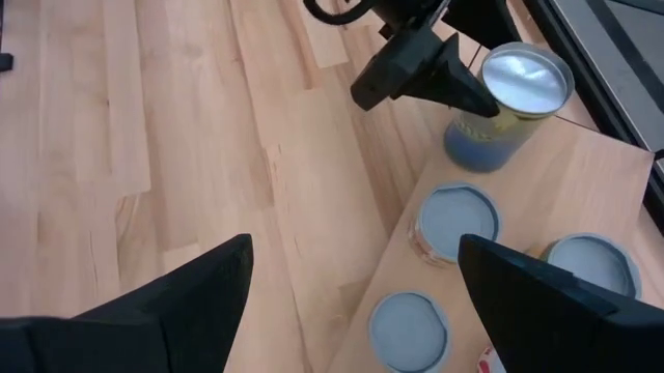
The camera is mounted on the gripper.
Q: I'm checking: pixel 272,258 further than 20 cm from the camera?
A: yes
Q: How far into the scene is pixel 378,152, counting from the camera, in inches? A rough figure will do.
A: From the lens, pixel 378,152 is about 16 in away.
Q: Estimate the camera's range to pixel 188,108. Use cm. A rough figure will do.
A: From where the picture was taken, pixel 188,108 is about 43 cm away.
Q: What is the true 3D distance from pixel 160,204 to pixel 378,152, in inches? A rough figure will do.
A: Pixel 160,204 and pixel 378,152 are 10 in apart.
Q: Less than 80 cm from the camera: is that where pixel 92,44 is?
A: yes
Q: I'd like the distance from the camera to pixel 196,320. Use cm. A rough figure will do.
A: From the viewpoint of this photo, pixel 196,320 is 7 cm away.
